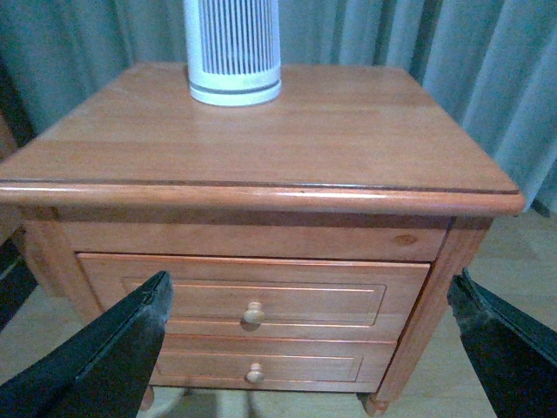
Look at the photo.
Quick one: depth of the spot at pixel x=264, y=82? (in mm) About 454 millimeters from the camera.
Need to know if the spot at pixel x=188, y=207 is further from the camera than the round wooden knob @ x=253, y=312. No
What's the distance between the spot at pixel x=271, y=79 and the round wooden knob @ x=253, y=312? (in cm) 30 centimeters or so.
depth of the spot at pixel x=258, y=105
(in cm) Roughly 46 centimeters.
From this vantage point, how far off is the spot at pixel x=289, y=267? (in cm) Somewhere near 36 centimeters.
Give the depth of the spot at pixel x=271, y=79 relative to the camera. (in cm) Roughly 46 centimeters.
